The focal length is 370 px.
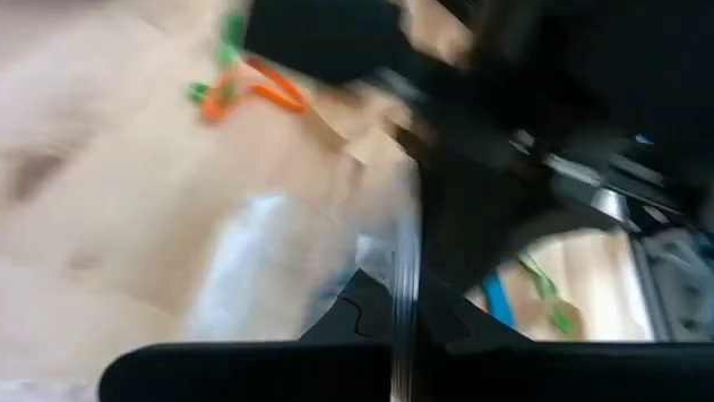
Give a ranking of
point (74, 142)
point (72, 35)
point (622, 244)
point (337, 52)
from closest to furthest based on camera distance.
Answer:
point (337, 52) → point (74, 142) → point (72, 35) → point (622, 244)

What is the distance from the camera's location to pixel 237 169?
20.0cm

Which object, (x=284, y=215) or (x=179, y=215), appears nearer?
(x=179, y=215)

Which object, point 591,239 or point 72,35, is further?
point 591,239

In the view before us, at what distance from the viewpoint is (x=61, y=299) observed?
13.5 centimetres

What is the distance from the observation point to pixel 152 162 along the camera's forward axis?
176 millimetres

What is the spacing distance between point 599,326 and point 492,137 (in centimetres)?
30.7

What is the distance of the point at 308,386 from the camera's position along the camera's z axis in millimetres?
36

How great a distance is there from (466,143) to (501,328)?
66 mm

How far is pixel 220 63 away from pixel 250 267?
0.427ft

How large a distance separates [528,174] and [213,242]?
0.14 metres

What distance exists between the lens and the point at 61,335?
13.0cm

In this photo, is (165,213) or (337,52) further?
(165,213)

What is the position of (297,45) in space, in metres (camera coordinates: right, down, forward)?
(-0.015, -0.039, 0.091)

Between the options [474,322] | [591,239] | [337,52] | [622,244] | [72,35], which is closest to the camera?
[474,322]

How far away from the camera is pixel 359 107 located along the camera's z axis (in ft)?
0.91

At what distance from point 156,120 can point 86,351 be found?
11.1cm

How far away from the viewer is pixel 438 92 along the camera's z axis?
115mm

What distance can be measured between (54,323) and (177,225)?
0.06 m

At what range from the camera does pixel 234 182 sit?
19.5cm

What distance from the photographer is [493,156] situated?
0.12 m

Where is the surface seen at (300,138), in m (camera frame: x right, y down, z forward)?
(-0.036, -0.040, 0.235)

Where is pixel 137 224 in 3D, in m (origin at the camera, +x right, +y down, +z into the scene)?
(-0.096, 0.010, 0.160)
